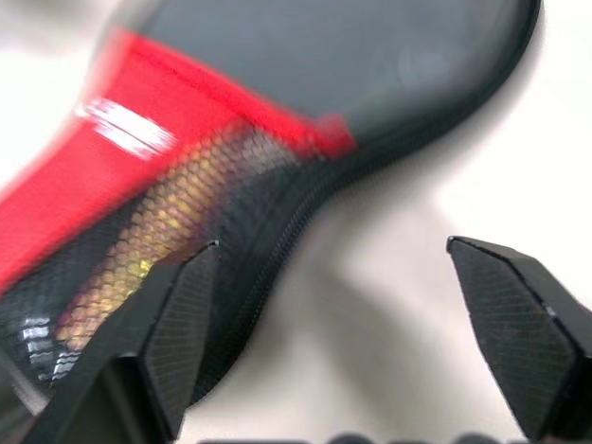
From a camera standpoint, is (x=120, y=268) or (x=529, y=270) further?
(x=120, y=268)

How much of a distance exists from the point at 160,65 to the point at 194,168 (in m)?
0.047

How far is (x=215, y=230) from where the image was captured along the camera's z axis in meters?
0.120

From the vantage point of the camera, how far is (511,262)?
3.07 inches

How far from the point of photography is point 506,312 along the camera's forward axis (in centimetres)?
7.8

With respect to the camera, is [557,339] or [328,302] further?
[328,302]

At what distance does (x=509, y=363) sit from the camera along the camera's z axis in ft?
0.251

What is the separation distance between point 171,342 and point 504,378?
0.224 feet

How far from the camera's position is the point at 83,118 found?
14.4 cm

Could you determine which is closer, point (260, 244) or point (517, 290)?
point (517, 290)

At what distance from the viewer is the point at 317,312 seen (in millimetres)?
131

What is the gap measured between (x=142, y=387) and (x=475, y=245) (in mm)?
79

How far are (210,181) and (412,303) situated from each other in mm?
81

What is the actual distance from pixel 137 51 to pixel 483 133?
0.457 ft

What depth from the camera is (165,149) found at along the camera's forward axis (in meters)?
0.135

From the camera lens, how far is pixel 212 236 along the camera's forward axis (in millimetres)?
120

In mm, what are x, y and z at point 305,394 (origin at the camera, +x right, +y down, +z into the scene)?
(3, 57, 123)

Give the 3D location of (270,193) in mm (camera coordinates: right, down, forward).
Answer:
(-9, -10, 129)

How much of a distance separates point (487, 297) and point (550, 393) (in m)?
0.024

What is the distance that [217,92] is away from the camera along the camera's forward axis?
0.137m

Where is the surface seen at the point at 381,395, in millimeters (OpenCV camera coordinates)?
(27, 55, 118)
